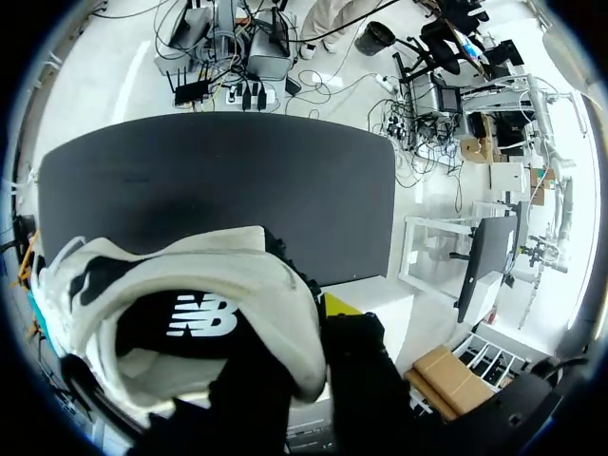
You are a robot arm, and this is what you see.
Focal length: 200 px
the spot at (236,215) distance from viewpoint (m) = 0.394
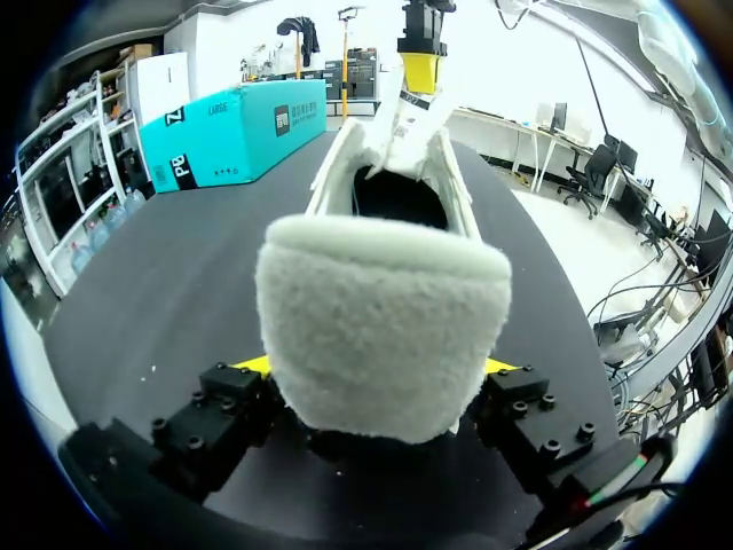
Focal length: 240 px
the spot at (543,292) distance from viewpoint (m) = 0.176
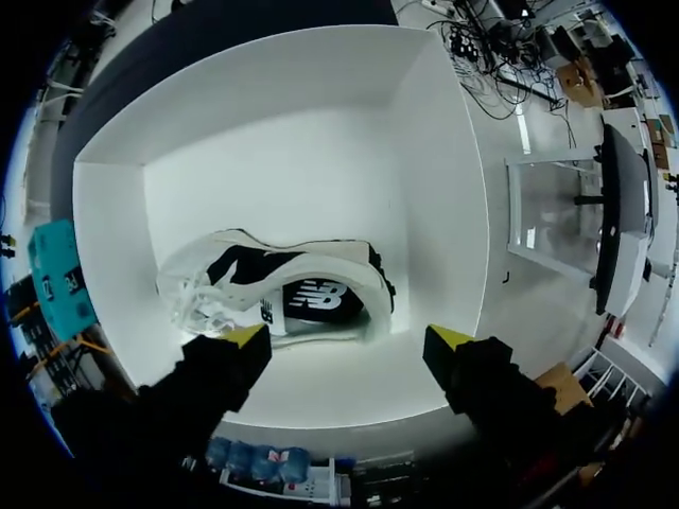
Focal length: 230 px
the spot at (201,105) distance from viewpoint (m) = 0.144
